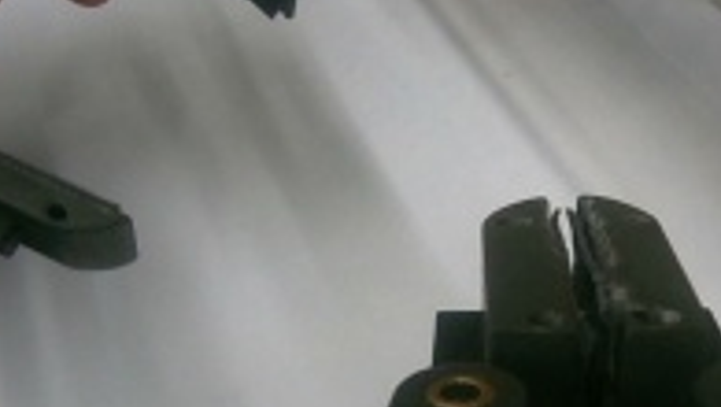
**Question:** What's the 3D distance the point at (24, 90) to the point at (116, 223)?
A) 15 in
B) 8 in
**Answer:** B

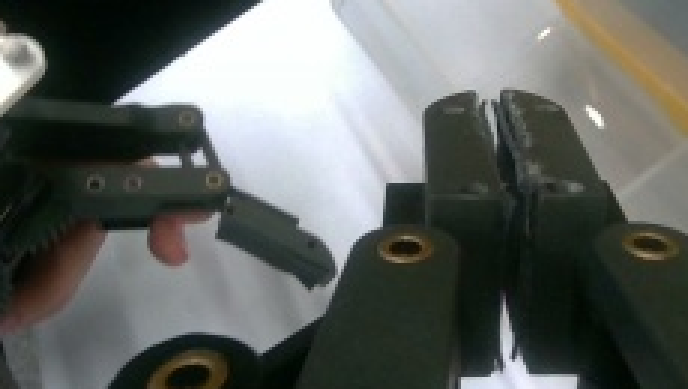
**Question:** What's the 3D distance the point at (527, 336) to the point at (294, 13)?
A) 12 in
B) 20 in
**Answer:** A

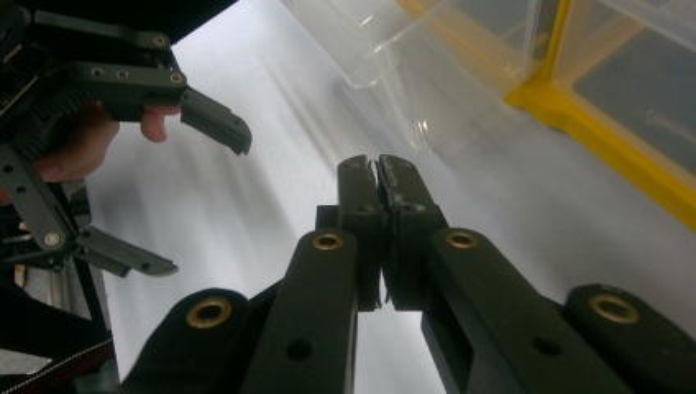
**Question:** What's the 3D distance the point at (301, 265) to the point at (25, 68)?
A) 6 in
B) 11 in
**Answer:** A

